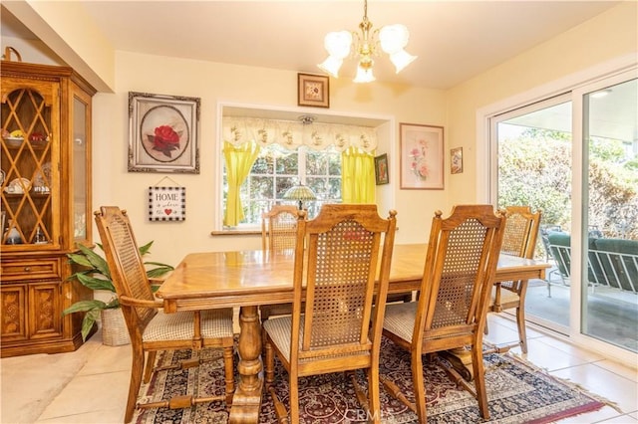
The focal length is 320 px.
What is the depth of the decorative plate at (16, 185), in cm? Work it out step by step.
Endpoints: (4, 188), (31, 188)
Actual size: about 19.9 cm
Size in pixels = 31 - 4 = 27 px
Depth = focal length * actual size / size in pixels = 320 * 19.9 / 27 = 235.9 cm
